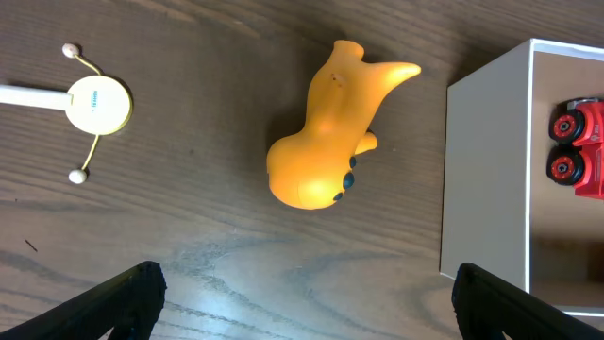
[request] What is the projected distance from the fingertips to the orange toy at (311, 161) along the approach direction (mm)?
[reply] 132 millimetres
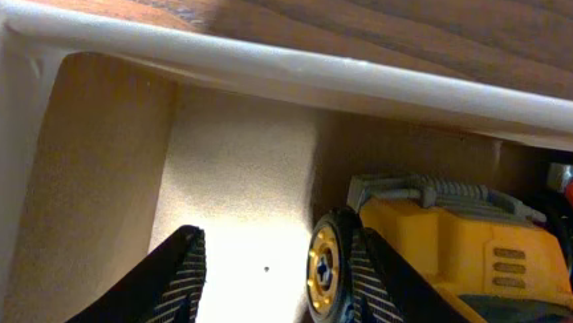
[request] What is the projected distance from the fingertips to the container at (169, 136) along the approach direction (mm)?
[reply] 56 millimetres
